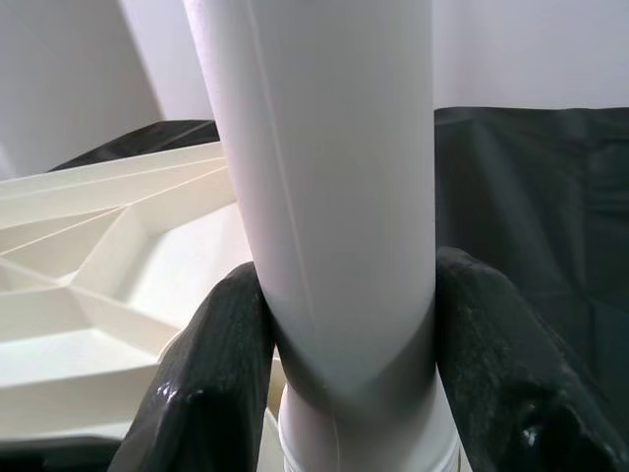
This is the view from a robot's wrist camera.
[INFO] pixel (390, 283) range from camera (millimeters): 65
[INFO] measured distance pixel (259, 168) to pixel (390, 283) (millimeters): 28
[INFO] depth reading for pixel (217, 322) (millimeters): 68
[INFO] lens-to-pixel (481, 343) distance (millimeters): 63
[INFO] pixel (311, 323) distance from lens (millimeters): 69
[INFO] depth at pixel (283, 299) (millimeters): 70
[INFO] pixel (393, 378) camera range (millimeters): 73
